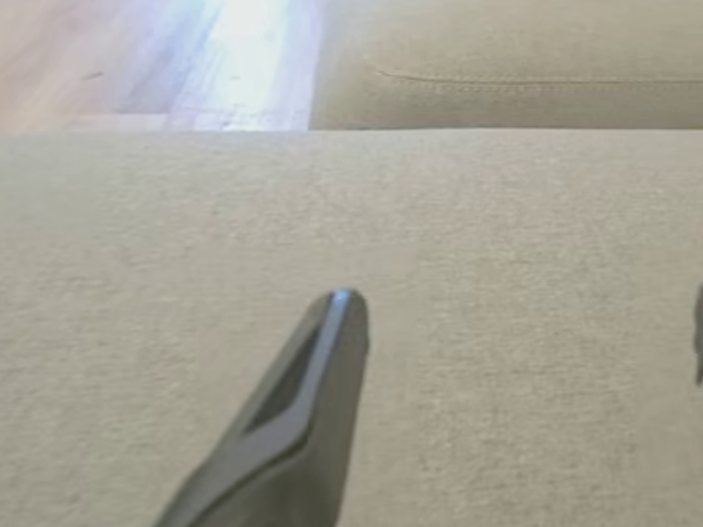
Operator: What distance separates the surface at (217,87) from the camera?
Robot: 1447 mm
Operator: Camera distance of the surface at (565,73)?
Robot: 595 mm
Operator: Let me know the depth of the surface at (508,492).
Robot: 234 mm
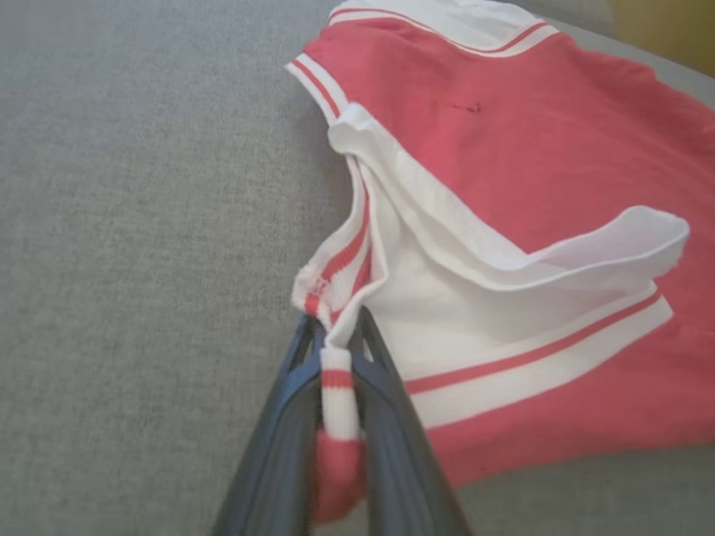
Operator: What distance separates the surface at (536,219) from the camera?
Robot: 188 mm
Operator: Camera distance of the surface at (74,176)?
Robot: 137 mm
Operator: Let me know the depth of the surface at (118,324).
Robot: 118 mm
